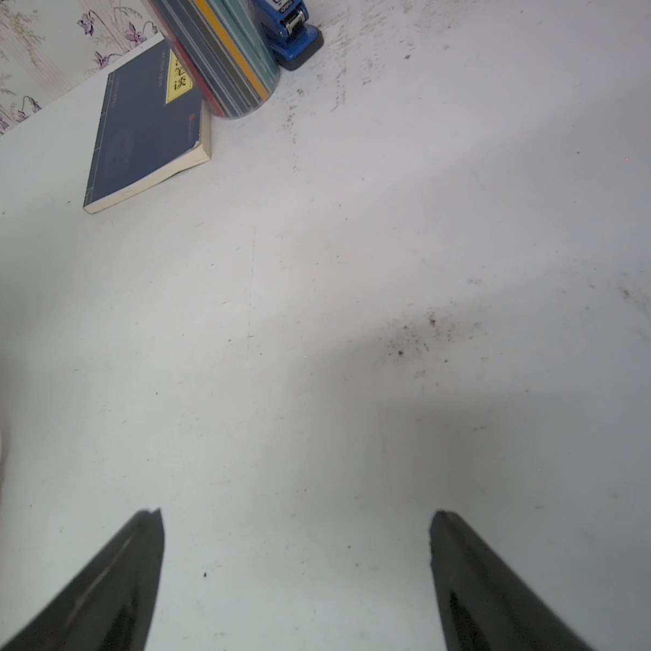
**Along the approach direction, how far is the small blue stapler at (287, 27) past the fingertips, in mm? Digits only.**
280

**For the small blue stapler at (287, 27), what's the left/right correction for the gripper, in mm?**
left 2

**Quick one: in the hand's frame, is the dark blue booklet at (146, 129) up or down from the tool line, and how far, in mm?**
up 87

**need to line the fingers up with the dark blue booklet at (146, 129), which way, left or right?**
left

**If the end effector travels 750 millimeters straight along where it's pointed, does it stop short of the dark blue booklet at (146, 129)?**
nope

